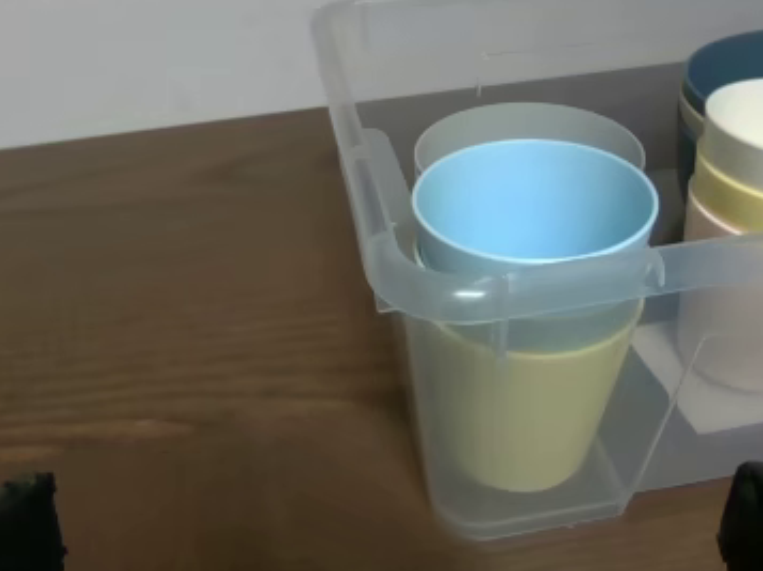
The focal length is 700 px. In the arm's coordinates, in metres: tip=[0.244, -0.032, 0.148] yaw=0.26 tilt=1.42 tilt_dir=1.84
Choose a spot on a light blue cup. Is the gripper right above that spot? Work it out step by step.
Light blue cup: pixel (526, 202)
Going straight down, the gripper lands: below the image
Offset right in the image ≈ 0.054 m
Offset up in the image ≈ 0.164 m
Image right, in the arm's axes = (cos(yaw), sin(yaw)) = (cos(0.26), sin(0.26)) = (0.966, 0.257)
Image up, in the arm's axes = (-sin(yaw), cos(yaw)) = (-0.257, 0.966)
Move = offset right · image right + offset up · image up = 0.054 · (0.966, 0.257) + 0.164 · (-0.257, 0.966) = (0.010, 0.172) m
New position = tip + move = (0.244, -0.032) + (0.010, 0.172) = (0.254, 0.140) m
Length of the move = √(0.010² + 0.172²) = 0.172 m
Lined up (within 0.02 m)? 0.172 ≥ 0.02, so no
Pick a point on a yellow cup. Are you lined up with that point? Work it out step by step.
Yellow cup: pixel (753, 210)
Going straight down, the gripper lands: below the image
Offset right in the image ≈ 0.137 m
Offset up in the image ≈ 0.160 m
Image right, in the arm's axes = (cos(yaw), sin(yaw)) = (cos(0.26), sin(0.26)) = (0.966, 0.257)
Image up, in the arm's axes = (-sin(yaw), cos(yaw)) = (-0.257, 0.966)
Move = offset right · image right + offset up · image up = 0.137 · (0.966, 0.257) + 0.160 · (-0.257, 0.966) = (0.091, 0.190) m
New position = tip + move = (0.244, -0.032) + (0.091, 0.190) = (0.335, 0.158) m
Length of the move = √(0.091² + 0.190²) = 0.211 m
Lined up (within 0.02 m)? 0.211 ≥ 0.02, so no
